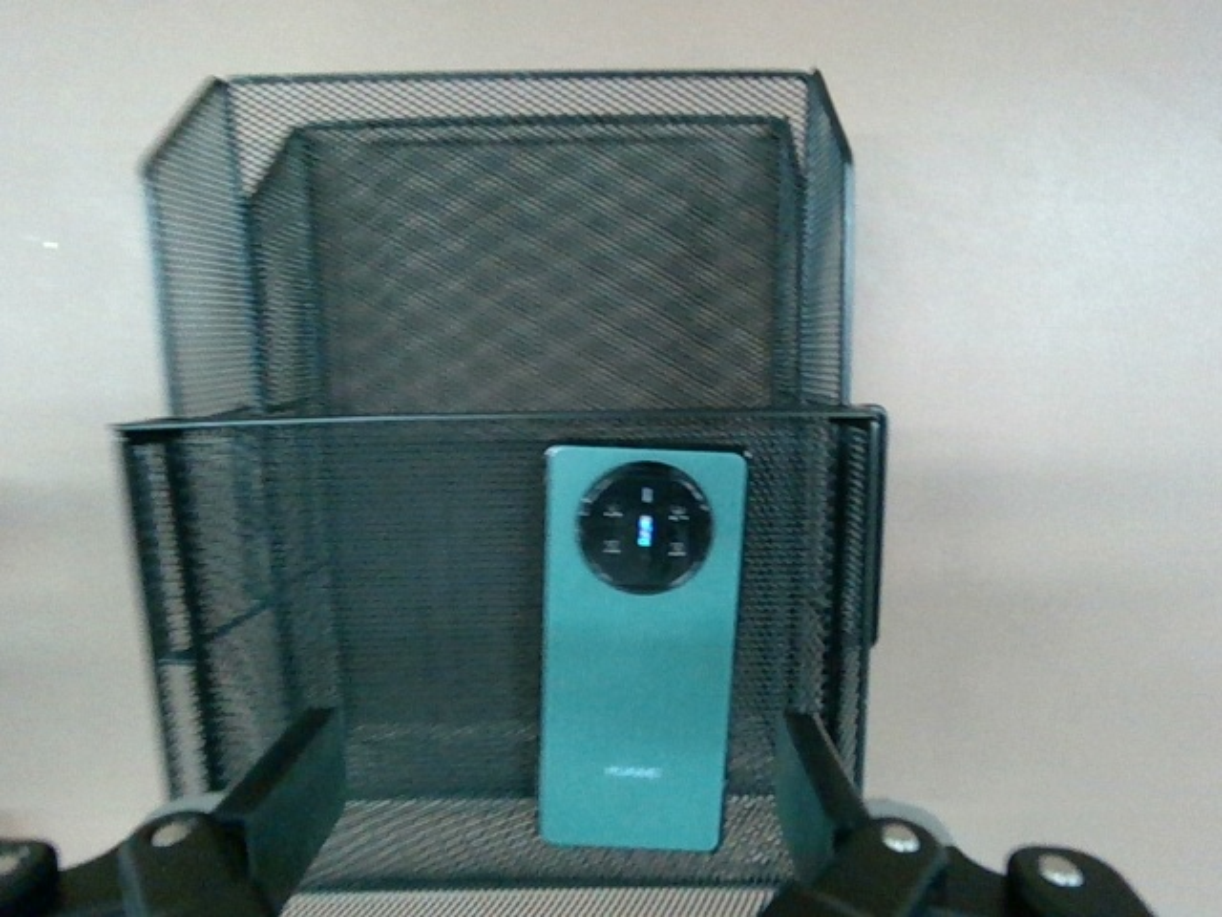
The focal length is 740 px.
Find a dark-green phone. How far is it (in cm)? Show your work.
Location: (644, 640)
Endpoints: (544, 645), (734, 652)
Size in the image = sqrt((734 - 544)**2 + (652 - 645)**2) = 190 px
Actual size ~ 6.9 cm
Distance from the camera = focal length * actual size / size in the image = 740 * 6.9 / 190 = 26.9 cm
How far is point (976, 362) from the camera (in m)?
0.387
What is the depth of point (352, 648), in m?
0.405
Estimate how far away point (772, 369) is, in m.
0.386
